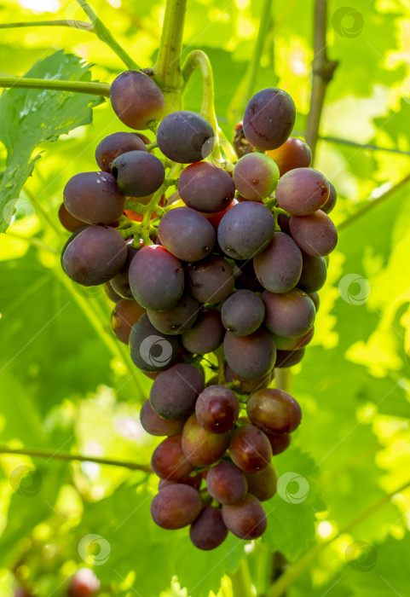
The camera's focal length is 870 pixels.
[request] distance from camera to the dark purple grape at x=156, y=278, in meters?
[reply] 0.308m
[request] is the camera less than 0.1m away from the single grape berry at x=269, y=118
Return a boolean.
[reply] false
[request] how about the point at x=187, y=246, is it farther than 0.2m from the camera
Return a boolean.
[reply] true
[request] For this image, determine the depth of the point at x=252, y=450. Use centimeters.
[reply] 33.3cm
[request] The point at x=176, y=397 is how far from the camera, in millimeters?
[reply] 335mm
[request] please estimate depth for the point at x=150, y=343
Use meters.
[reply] 0.335m
